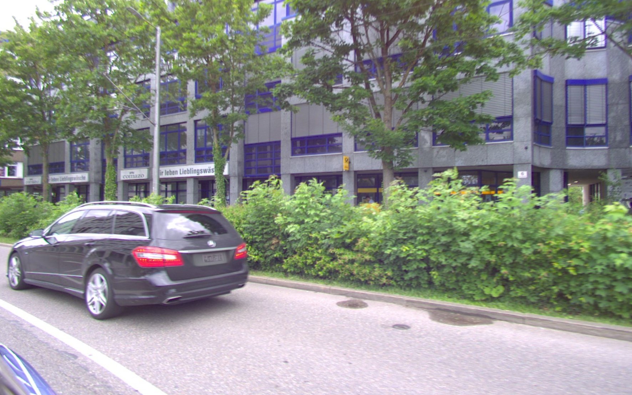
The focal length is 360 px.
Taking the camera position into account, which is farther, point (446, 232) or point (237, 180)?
point (237, 180)

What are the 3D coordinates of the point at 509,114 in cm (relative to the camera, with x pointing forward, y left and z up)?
(1452, -778, 328)

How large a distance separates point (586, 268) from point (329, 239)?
3920 mm

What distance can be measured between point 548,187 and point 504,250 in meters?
13.6

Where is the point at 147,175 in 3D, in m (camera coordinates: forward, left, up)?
(24.92, 11.91, 1.55)

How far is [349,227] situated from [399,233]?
3.46 feet

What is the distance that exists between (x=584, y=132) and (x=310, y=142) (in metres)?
12.6

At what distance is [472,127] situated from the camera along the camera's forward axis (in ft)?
38.0

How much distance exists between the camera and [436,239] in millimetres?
5582

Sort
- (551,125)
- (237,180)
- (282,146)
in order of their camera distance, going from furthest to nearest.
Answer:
(237,180) → (282,146) → (551,125)

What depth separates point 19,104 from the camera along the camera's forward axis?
21.6m

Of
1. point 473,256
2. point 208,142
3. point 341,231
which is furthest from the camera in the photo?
point 208,142

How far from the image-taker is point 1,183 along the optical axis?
41179 millimetres

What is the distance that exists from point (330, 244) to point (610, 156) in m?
16.0

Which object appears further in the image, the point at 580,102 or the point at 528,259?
the point at 580,102

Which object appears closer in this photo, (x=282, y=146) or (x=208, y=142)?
(x=282, y=146)

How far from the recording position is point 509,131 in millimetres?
14715

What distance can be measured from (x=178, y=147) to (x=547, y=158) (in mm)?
21024

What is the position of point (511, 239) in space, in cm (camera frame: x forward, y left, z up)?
(500, -271, -57)

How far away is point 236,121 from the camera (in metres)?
15.4

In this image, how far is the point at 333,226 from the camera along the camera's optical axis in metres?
6.85

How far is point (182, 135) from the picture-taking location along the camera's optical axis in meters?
27.0

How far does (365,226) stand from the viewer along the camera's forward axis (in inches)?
245
